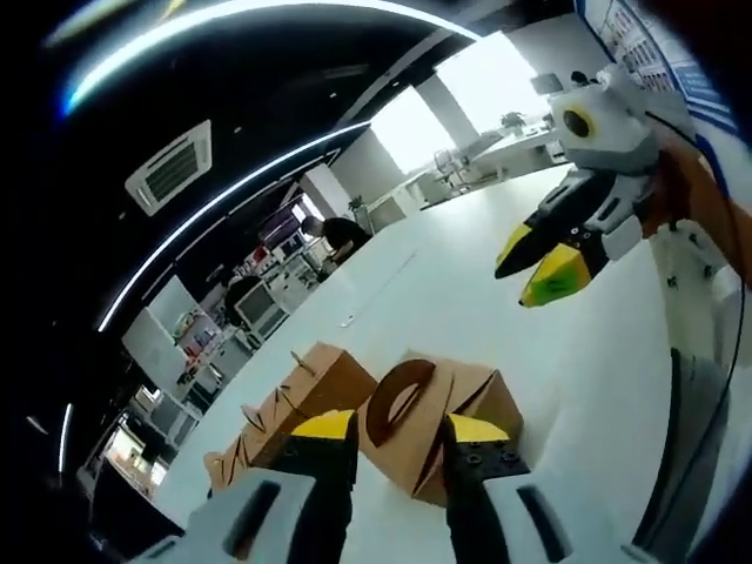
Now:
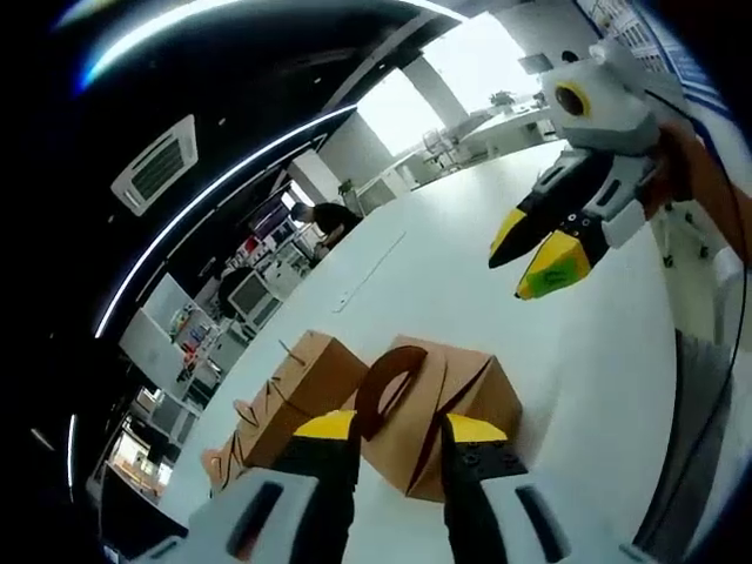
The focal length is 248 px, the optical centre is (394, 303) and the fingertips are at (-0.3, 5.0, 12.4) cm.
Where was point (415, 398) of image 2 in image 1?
[423, 408]
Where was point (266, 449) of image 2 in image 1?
[268, 451]
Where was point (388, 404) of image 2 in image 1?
[397, 414]
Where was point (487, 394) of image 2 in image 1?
[490, 403]
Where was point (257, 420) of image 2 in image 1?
[265, 425]
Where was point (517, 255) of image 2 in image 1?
[522, 267]
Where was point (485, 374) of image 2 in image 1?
[489, 386]
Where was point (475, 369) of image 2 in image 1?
[479, 382]
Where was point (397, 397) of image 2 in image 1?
[406, 407]
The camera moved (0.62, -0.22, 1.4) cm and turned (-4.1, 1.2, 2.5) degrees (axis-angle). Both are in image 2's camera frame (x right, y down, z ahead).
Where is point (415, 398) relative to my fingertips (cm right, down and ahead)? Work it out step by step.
Match in image 1: (423, 408)
Lens distortion: too large to triangulate
Estimated depth ≈ 14.6 cm
Right of the camera ≈ 1.3 cm
Down from the camera ≈ 5.9 cm
From the fingertips = (right, down, depth) - fingertips = (1.3, 5.9, 14.6) - (-0.3, 5.0, 12.4) = (1.6, 0.9, 2.2) cm
Is that point where the fingertips would close? no
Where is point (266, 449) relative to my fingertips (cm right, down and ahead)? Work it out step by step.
Match in image 1: (268, 451)
Lens distortion: too large to triangulate
Estimated depth ≈ 22.7 cm
Right of the camera ≈ -15.2 cm
Down from the camera ≈ 17.3 cm
From the fingertips = (right, down, depth) - fingertips = (-15.2, 17.3, 22.7) - (-0.3, 5.0, 12.4) = (-14.9, 12.3, 10.3) cm
Is that point where the fingertips would close? no
